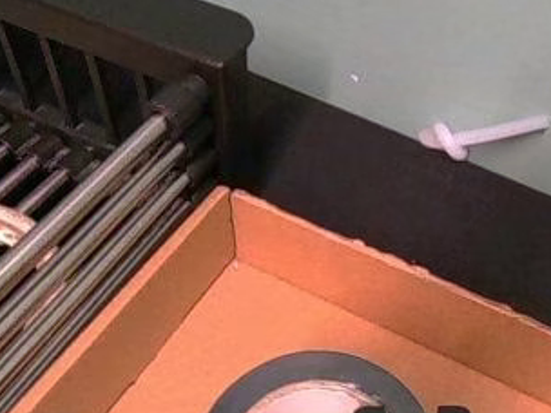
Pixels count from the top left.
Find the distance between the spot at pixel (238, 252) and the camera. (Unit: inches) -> 11.8 inches
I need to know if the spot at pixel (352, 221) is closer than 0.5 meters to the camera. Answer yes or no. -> yes
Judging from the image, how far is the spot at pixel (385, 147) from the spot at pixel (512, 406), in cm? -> 14.5 centimeters
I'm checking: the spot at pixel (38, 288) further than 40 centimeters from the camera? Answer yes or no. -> no
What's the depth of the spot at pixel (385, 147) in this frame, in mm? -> 349 millimeters
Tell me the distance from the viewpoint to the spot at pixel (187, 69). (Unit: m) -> 0.259 meters
